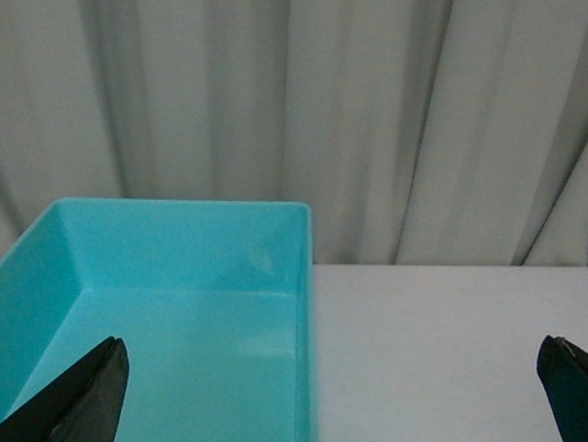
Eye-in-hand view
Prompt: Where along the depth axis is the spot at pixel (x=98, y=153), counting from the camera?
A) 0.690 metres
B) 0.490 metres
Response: B) 0.490 metres

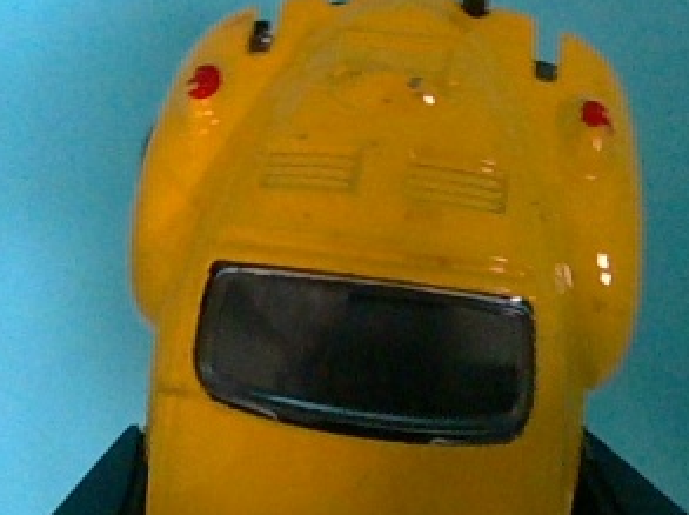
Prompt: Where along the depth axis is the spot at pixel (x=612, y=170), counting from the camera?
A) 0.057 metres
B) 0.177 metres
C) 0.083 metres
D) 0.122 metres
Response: C) 0.083 metres

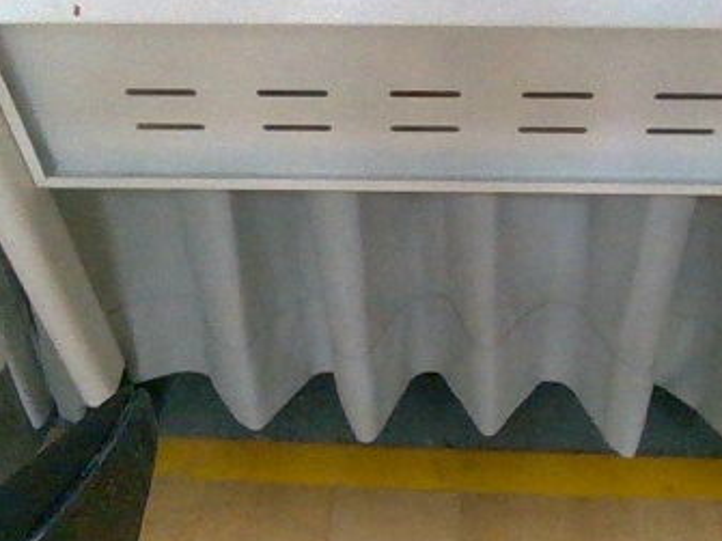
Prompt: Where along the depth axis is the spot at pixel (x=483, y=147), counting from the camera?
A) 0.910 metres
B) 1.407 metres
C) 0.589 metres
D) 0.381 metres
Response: C) 0.589 metres

